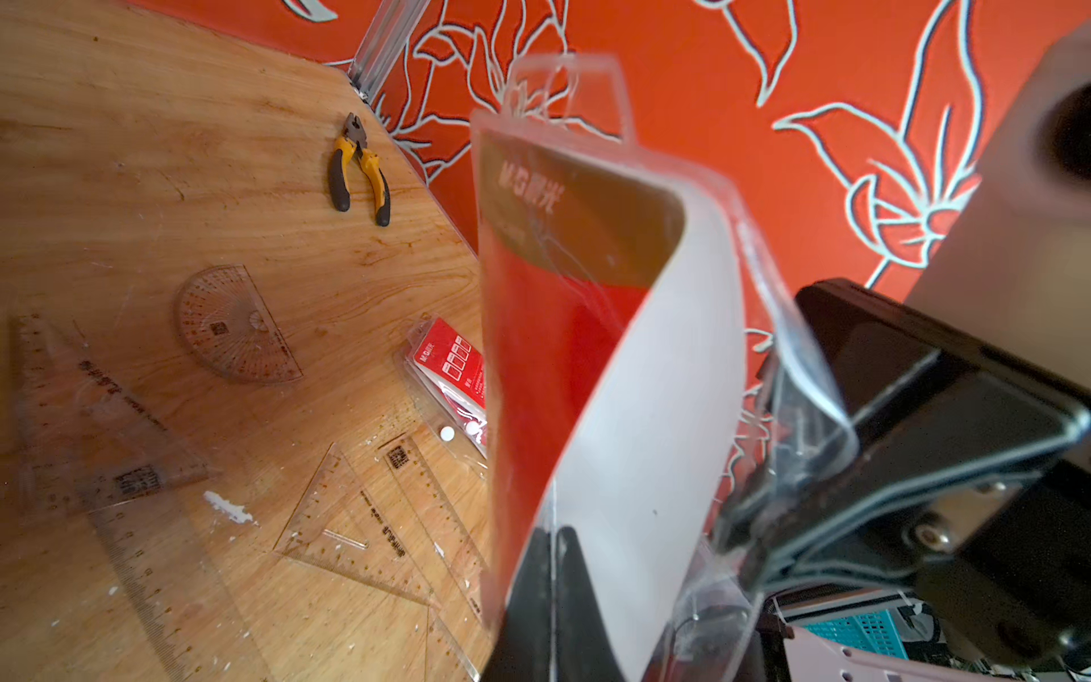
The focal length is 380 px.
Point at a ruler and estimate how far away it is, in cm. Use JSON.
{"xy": [418, 484], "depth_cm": 31.3}
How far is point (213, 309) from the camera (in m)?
0.269
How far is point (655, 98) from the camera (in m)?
0.481
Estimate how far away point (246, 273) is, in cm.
29.9
